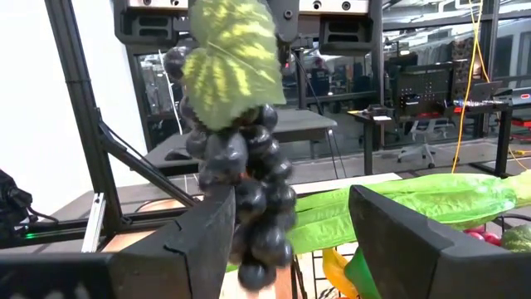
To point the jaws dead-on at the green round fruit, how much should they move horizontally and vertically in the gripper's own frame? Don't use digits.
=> Right twenty-two centimetres, then down eleven centimetres.
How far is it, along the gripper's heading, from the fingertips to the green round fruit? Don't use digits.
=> Eleven centimetres.
